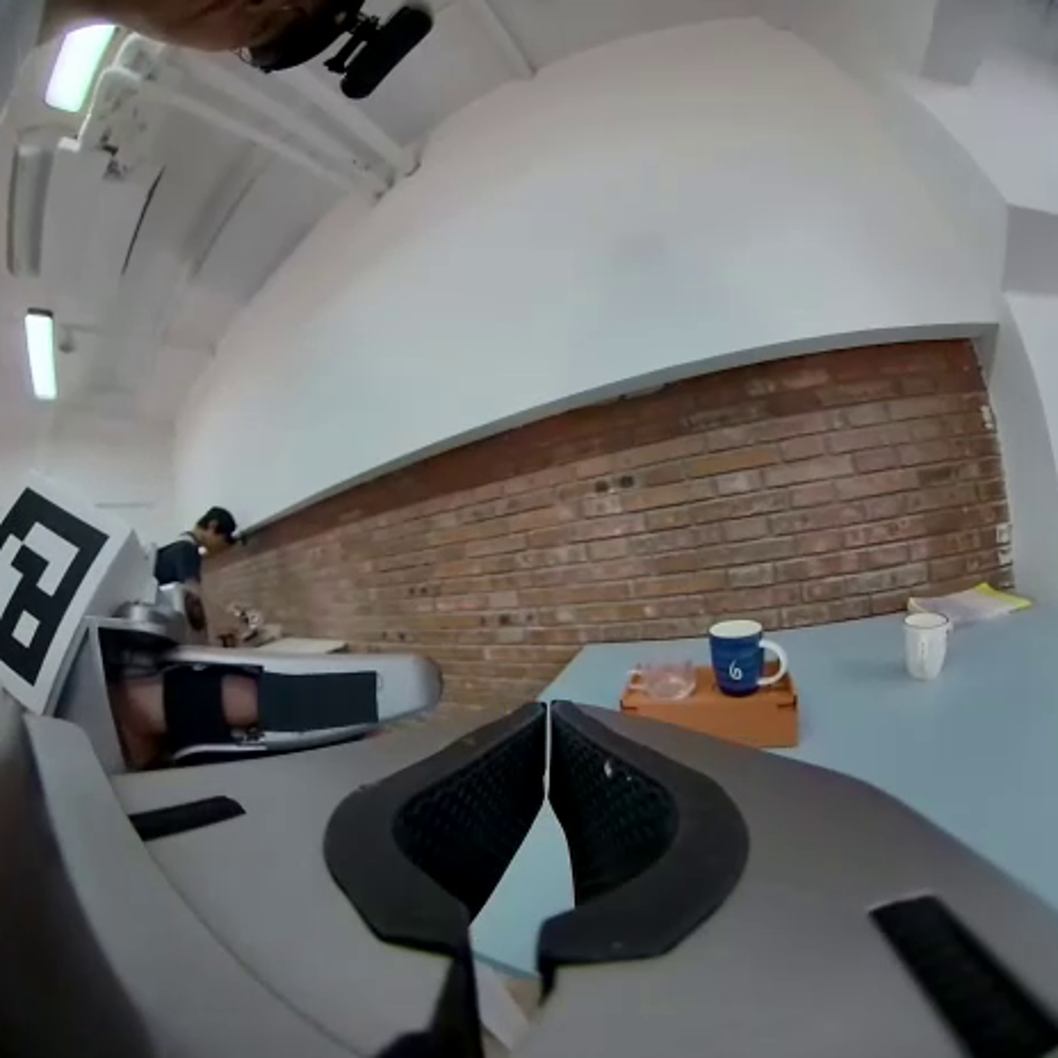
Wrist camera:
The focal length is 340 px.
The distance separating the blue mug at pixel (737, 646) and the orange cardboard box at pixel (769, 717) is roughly 104 mm.
